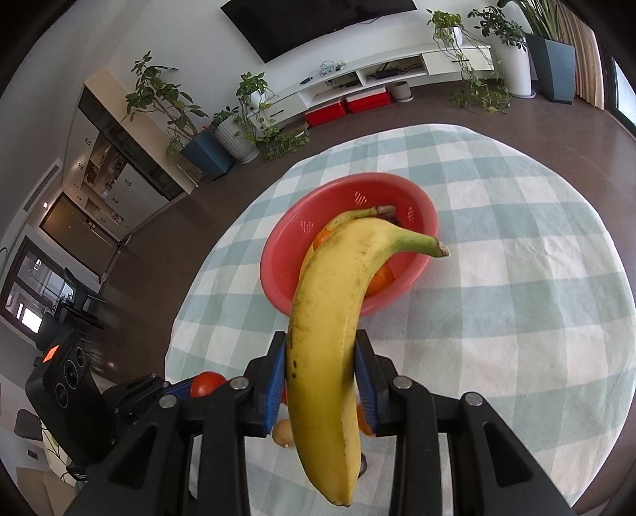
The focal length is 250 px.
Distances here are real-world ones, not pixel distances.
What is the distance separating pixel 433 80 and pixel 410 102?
431mm

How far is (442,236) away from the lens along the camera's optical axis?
24.7 cm

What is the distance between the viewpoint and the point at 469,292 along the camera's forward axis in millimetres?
201

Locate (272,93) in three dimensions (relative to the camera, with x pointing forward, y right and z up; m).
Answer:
(1.678, -0.409, 1.612)

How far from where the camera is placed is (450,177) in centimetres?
28.4

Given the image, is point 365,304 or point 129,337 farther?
point 129,337

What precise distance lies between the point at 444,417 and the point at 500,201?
281mm

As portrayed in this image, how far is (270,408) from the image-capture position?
72 mm

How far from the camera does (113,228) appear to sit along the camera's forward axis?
3.75m

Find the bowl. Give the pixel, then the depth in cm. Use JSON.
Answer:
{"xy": [286, 254], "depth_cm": 29.7}

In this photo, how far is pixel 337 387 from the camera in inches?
3.73

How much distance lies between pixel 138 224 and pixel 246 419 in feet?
16.04

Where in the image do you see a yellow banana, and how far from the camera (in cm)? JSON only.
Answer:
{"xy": [330, 337], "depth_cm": 10.0}

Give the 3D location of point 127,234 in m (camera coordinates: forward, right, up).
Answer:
(3.886, -4.000, 0.856)

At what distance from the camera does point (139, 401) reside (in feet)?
0.50

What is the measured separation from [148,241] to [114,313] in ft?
3.59

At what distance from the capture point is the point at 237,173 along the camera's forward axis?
83.93 inches

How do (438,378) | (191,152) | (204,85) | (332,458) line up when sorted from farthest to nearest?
(191,152) → (204,85) → (438,378) → (332,458)

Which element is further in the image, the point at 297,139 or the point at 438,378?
the point at 297,139
